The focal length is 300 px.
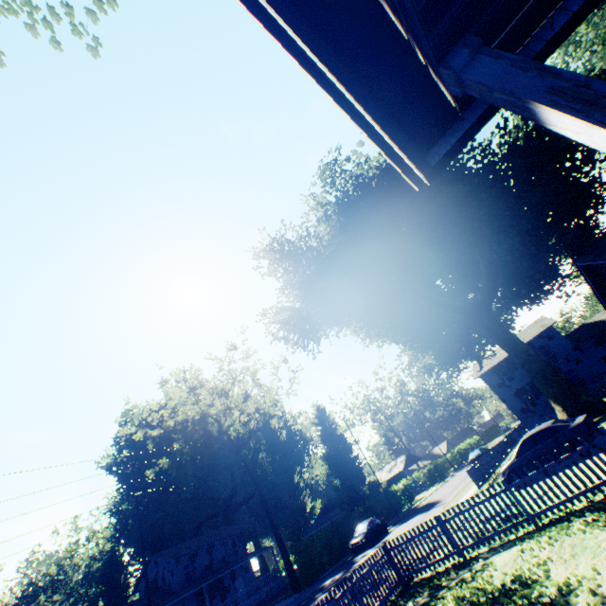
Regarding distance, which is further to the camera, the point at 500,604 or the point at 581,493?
the point at 581,493

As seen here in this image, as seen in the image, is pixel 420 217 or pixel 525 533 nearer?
pixel 525 533

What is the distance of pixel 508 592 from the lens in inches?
239

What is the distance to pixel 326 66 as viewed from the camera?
208 cm

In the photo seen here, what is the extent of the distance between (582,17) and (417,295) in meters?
23.3

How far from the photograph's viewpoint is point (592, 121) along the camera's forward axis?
1.52m

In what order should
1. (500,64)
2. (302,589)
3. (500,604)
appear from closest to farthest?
1. (500,64)
2. (500,604)
3. (302,589)

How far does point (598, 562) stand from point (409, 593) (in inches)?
248

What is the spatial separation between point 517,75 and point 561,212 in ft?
90.7

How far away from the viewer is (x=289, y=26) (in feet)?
6.31

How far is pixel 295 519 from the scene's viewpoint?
6488cm

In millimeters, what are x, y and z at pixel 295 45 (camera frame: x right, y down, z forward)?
(-49, -1766, 2082)

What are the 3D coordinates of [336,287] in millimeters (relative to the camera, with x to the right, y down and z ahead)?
(2780, -1292, 25062)

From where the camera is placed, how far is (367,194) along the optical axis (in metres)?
21.7

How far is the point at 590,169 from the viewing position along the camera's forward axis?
18.9 meters

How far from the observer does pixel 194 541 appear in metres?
41.8

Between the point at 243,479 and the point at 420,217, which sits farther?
the point at 243,479

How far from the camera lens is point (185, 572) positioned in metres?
36.5

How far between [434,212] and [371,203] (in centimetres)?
423

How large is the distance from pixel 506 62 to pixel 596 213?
28366 mm

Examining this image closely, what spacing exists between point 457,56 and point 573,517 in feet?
35.2

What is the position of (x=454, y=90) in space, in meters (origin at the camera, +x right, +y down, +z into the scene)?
(1.10, -1.55, 2.21)

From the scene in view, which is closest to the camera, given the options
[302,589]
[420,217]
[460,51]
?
[460,51]
